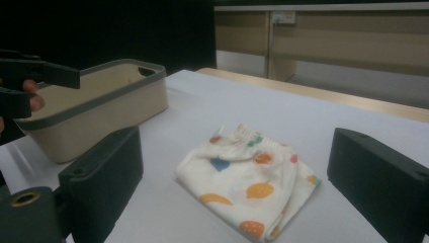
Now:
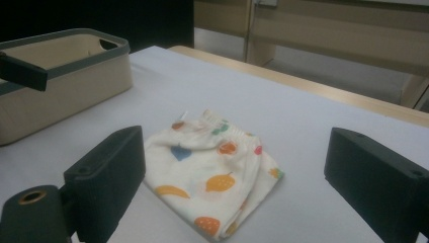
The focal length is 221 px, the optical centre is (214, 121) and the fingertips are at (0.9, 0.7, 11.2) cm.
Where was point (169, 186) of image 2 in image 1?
[212, 194]
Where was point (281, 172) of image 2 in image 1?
[318, 179]
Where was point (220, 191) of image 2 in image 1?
[260, 198]
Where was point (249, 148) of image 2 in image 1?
[285, 157]
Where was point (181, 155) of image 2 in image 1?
[220, 166]
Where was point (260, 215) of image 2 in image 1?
[302, 219]
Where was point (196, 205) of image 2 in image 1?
[239, 210]
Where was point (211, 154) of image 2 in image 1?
[249, 164]
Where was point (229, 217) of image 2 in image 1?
[272, 221]
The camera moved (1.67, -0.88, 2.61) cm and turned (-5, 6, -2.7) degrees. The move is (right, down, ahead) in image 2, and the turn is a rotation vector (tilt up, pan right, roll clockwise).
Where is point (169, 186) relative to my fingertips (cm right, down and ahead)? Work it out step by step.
Match in image 1: (212, 194)
Lens distortion: small
With the camera's turn undone = (212, 194) rotated by (5, -6, 2.7) degrees = (186, 173)
Parallax in x = 186 - 169 = 17 px
Pixels from centre = 186 - 214 = -28 px
Depth = (focal length · move right - pixels from centre · move ahead) / parallax = (221 · 1.67 - (-28) · 2.61) / 17 = (369.07 - (-73.08)) / 17 = 442.15 / 17 = 26.0 cm
Right of the camera = (x - centre x) · depth / focal length = (169 - 214) · 26.0 / 221 = -5.3 cm
Down from the camera = (y - centre y) · depth / focal length = (186 - 121) · 26.0 / 221 = 7.6 cm
From the fingertips = (right, down, depth) - fingertips = (-5.3, 7.6, 26.0) - (0.9, 0.7, 11.2) = (-6.2, 6.9, 14.8) cm
Is that point where the fingertips would close? no
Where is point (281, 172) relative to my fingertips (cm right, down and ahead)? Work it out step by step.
Match in image 1: (318, 179)
Lens distortion: small
With the camera's turn undone = (318, 179) rotated by (5, -6, 2.7) degrees = (287, 161)
Parallax in y = 161 - 172 = -11 px
Pixels from centre = 161 - 121 = 40 px
Depth = (focal length · move down - pixels from centre · move ahead) / parallax = (221 · (-0.88) - 40 · 2.61) / (-11) = (-194.48 - 104.4) / (-11) = -298.88 / (-11) = 27.2 cm
Right of the camera = (x - centre x) · depth / focal length = (281 - 214) · 27.2 / 221 = 8.2 cm
Down from the camera = (y - centre y) · depth / focal length = (172 - 121) · 27.2 / 221 = 6.3 cm
From the fingertips = (right, down, depth) - fingertips = (8.2, 6.3, 27.2) - (0.9, 0.7, 11.2) = (7.3, 5.6, 16.0) cm
Is that point where the fingertips would close? no
